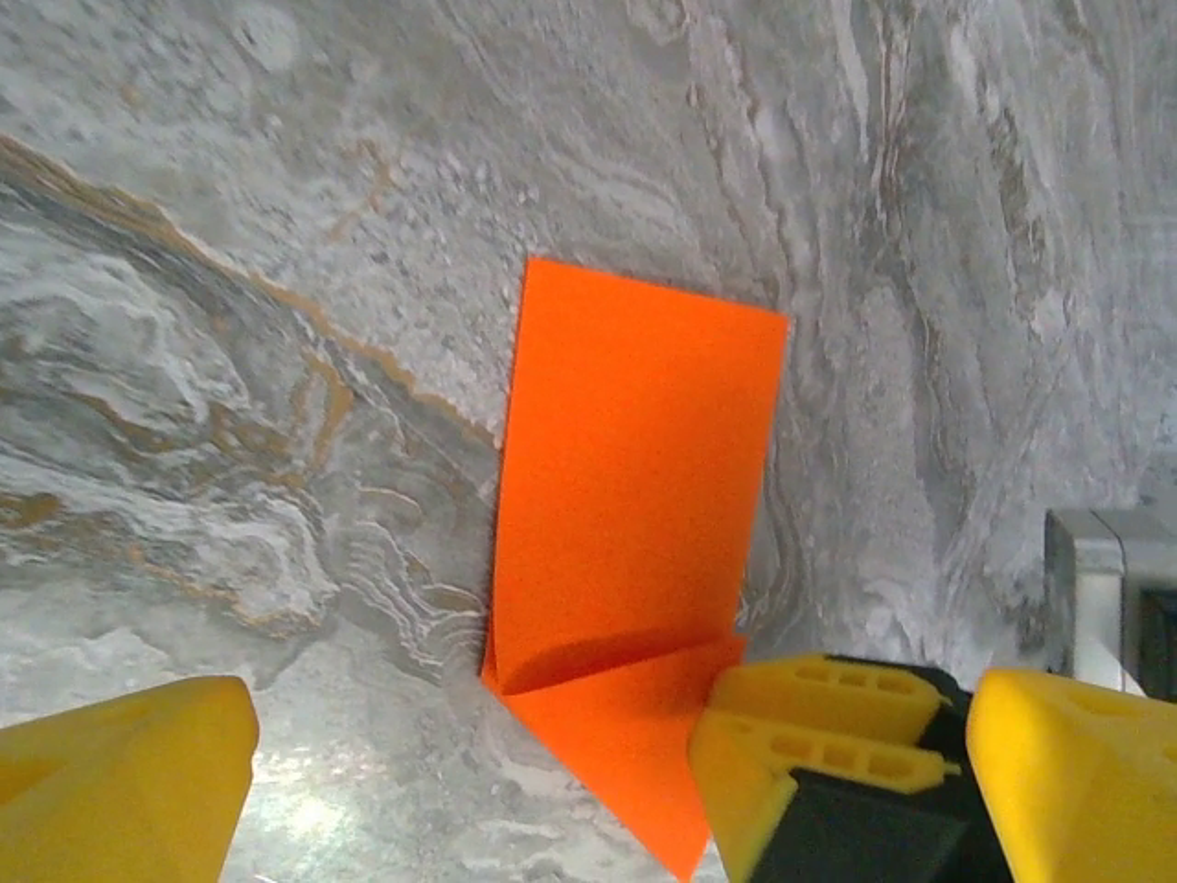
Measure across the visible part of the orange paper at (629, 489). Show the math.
Physical size ≈ 13.8 cm
Endpoints: (588, 787), (658, 288)
Size in pixels = √((658 − 588)² + (787 − 288)²) = 504 px
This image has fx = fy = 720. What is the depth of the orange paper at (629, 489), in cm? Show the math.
Depth = focal length × physical size / size in pixels = 720 × 13.8 / 504 = 19.7 cm
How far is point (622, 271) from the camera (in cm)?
18.0
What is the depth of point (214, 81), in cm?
11.5
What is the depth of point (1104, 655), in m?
0.152
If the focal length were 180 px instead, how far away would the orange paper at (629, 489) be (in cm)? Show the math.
Depth = focal length × physical size / size in pixels = 180 × 13.8 / 504 = 4.9 cm
